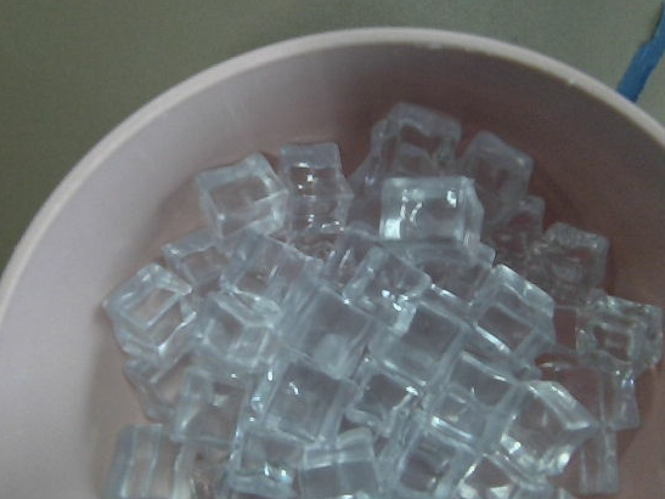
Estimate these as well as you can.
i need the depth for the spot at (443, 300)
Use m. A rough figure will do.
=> 0.18 metres
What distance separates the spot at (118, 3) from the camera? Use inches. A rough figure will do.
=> 9 inches
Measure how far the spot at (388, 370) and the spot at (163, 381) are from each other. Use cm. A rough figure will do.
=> 7 centimetres
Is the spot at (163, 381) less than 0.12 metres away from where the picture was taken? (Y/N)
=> N
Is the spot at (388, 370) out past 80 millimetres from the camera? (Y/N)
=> Y
